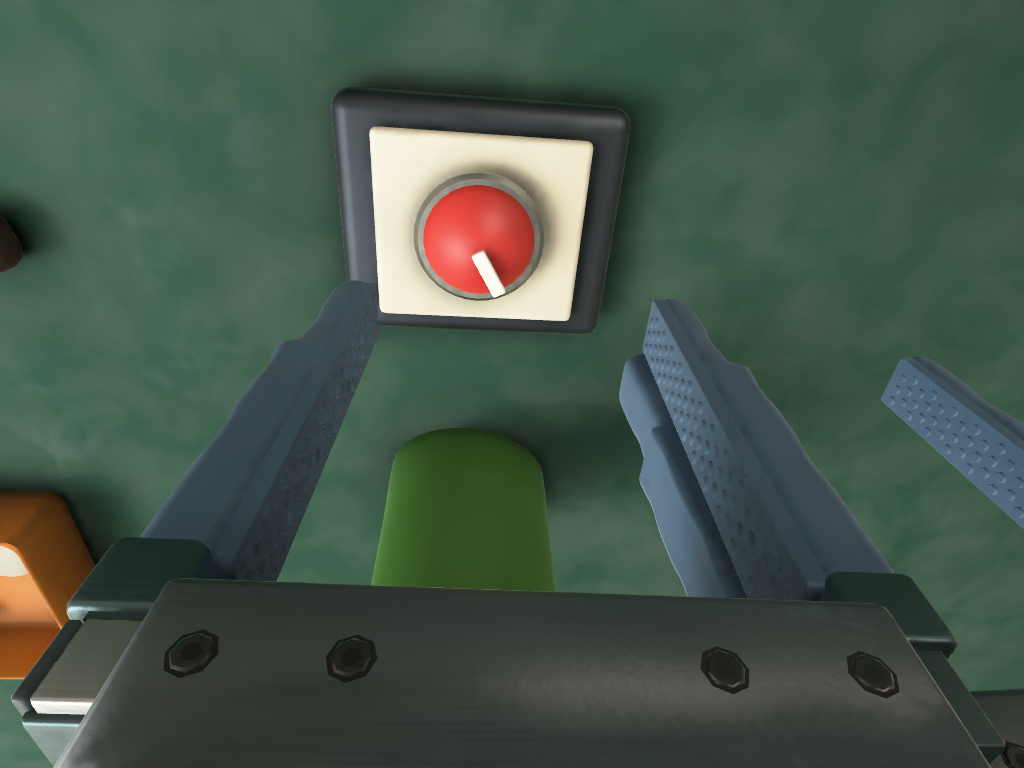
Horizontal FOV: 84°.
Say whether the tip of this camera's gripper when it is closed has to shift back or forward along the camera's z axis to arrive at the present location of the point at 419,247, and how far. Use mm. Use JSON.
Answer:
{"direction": "forward", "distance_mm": 84}

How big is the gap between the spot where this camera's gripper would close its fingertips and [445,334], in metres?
0.155

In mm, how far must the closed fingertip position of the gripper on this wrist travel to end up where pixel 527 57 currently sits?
146

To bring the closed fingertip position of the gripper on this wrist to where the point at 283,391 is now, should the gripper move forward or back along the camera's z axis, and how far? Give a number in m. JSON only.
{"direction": "back", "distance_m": 0.057}

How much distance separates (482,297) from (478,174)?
0.055 meters

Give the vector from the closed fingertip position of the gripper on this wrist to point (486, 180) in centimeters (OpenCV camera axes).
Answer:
(-1.1, -6.5, 7.0)

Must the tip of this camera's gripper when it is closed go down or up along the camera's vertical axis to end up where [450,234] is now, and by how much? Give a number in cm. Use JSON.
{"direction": "up", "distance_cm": 4.2}

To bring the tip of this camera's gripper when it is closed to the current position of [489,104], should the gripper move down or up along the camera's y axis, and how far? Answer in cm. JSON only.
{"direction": "up", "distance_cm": 9.8}

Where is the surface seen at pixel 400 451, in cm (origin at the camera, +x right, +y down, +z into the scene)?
(-7.0, 4.2, 35.4)

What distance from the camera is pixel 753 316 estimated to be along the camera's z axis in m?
0.319

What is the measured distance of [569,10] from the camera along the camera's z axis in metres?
0.238

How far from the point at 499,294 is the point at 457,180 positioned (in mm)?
50

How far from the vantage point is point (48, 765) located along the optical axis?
54.9 cm

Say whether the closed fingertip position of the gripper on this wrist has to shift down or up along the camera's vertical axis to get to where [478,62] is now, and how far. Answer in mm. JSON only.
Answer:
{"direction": "up", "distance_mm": 120}

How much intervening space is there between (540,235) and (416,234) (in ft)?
0.179

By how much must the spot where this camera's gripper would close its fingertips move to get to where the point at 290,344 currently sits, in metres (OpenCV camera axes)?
(-0.050, 0.011, -0.041)

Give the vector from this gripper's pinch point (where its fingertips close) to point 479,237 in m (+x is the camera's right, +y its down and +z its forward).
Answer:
(-0.014, -0.041, 0.068)

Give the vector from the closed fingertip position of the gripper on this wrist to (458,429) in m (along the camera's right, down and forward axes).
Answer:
(-0.034, 0.048, 0.184)

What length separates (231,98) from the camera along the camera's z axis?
25.0 centimetres

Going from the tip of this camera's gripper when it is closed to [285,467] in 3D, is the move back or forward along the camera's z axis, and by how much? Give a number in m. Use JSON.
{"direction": "back", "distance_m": 0.072}
